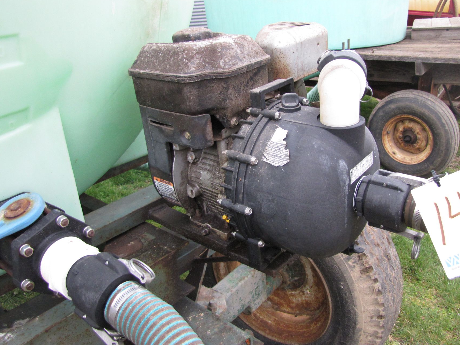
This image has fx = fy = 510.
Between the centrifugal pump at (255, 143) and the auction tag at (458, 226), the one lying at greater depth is the centrifugal pump.
